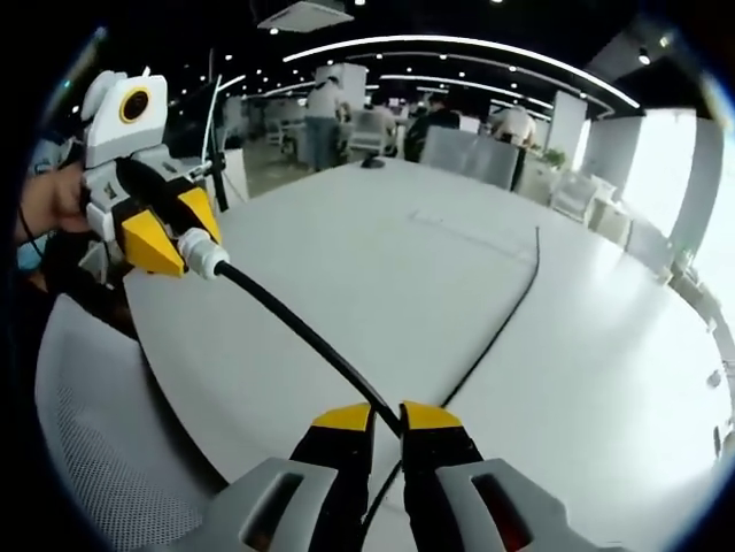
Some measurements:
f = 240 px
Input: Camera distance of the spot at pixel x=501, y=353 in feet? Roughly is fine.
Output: about 1 foot
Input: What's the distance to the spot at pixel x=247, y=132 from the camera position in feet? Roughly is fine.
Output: about 13 feet
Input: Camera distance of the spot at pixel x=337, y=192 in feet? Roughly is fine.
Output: about 2 feet
